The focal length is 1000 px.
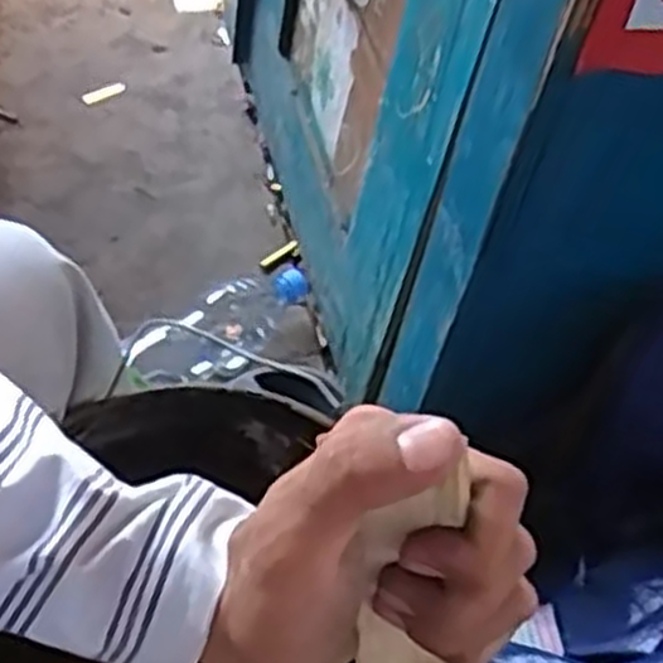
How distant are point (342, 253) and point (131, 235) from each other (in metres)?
0.31

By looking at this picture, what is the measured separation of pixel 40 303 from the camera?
20.22 inches

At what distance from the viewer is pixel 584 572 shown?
2.540 ft

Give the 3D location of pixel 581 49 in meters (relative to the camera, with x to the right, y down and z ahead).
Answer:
(0.126, -0.145, 0.533)

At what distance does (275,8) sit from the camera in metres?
1.12

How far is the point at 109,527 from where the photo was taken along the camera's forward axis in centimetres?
30.8

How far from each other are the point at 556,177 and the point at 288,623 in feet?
1.40

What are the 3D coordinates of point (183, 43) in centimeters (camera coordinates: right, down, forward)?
(-20.8, -40.0, 137.3)

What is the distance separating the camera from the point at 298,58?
1093mm

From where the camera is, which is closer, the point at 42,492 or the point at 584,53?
the point at 42,492

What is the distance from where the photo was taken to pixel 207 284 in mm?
1082

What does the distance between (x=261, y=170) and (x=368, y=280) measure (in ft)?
1.26

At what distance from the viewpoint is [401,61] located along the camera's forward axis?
0.77 meters

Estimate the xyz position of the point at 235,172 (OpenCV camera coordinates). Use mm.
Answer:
(-123, -200, 1246)

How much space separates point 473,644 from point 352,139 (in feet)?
2.29

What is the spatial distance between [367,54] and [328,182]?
0.17m

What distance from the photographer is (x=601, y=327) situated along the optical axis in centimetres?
72.0

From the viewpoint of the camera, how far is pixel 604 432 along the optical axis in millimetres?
760

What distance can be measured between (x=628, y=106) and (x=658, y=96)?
0.053 feet
